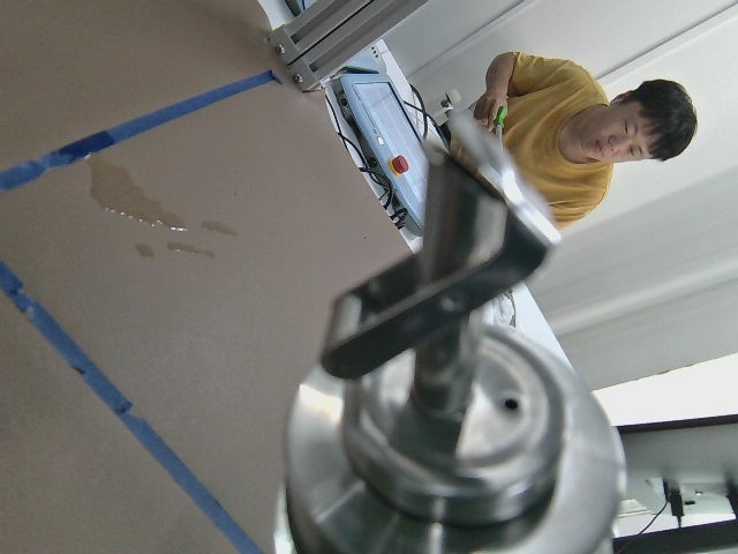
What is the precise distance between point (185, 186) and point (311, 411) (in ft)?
0.88

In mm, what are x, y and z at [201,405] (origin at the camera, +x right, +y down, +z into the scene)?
(-101, 78, 317)

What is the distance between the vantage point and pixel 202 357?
1.088 feet

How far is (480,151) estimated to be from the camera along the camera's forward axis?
0.11m

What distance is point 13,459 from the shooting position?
229mm

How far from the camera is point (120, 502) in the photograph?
25.8 centimetres

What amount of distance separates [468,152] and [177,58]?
1.255 ft

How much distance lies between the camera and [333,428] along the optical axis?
150 mm

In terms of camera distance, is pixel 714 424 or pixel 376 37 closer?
pixel 376 37

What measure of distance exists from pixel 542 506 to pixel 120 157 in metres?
0.32

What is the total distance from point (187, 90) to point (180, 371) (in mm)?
226

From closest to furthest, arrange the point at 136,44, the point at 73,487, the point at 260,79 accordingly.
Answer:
the point at 73,487 → the point at 136,44 → the point at 260,79

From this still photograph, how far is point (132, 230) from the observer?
32.4 cm

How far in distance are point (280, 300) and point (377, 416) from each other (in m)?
0.28

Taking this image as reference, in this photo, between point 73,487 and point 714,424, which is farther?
point 714,424

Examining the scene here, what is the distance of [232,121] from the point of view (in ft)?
1.47

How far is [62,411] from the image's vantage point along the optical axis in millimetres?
253

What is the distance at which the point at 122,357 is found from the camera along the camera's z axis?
28.8cm

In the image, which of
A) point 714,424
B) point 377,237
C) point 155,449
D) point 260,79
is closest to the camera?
point 155,449

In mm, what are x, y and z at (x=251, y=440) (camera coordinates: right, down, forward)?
(-75, 105, 338)

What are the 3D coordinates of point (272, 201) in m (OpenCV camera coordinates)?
(-0.083, -0.063, 0.452)

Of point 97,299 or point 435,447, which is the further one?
point 97,299

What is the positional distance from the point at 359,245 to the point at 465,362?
1.357ft
